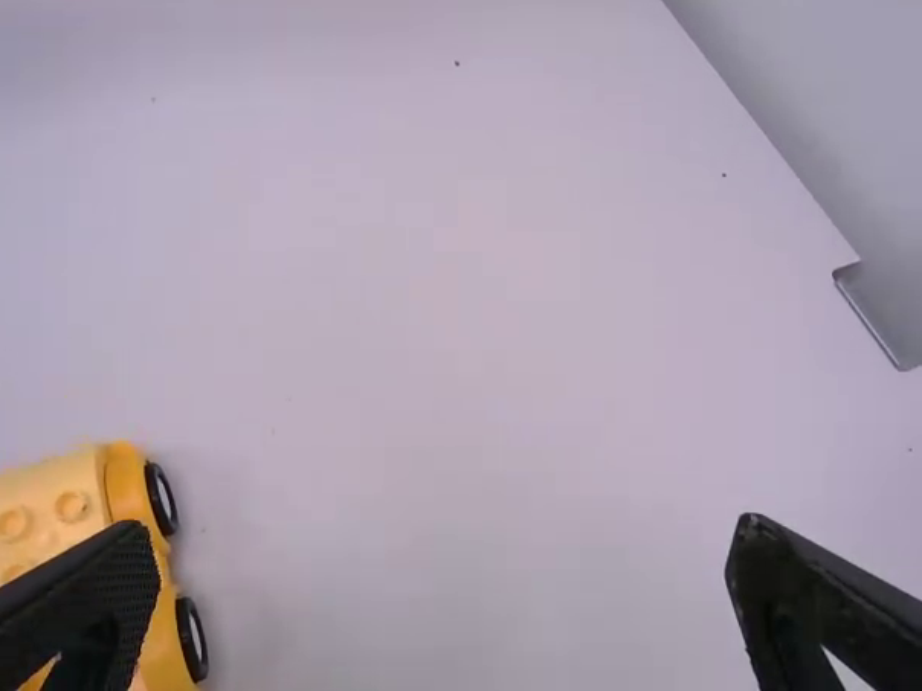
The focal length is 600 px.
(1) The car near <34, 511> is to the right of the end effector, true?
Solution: no
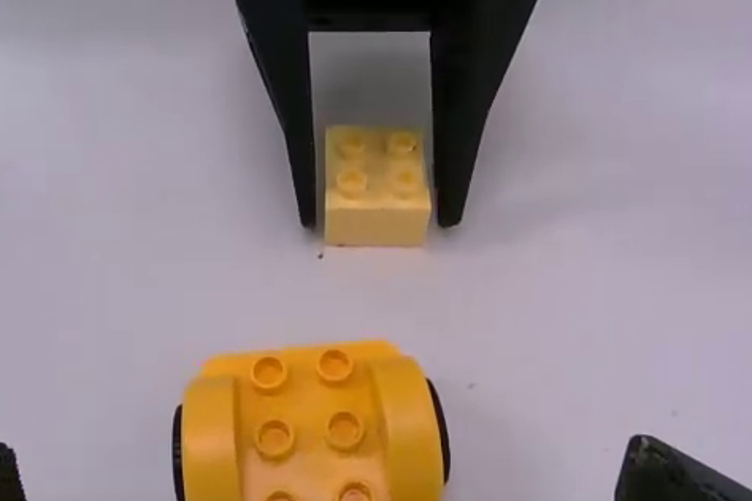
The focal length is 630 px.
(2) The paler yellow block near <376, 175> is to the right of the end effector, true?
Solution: yes
